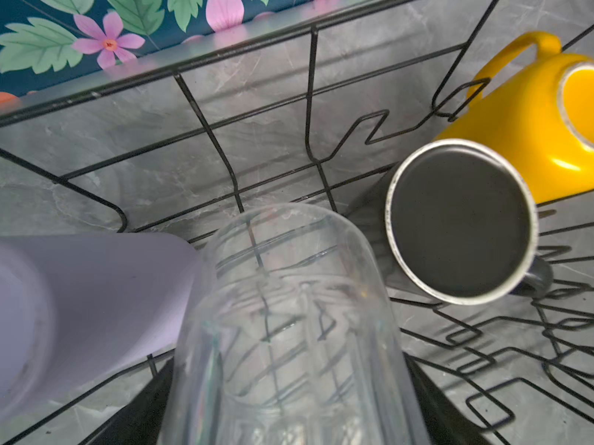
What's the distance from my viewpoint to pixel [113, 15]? Around 23.4 centimetres
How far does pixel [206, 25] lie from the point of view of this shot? Around 27.9 centimetres
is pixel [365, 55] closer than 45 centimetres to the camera Yes
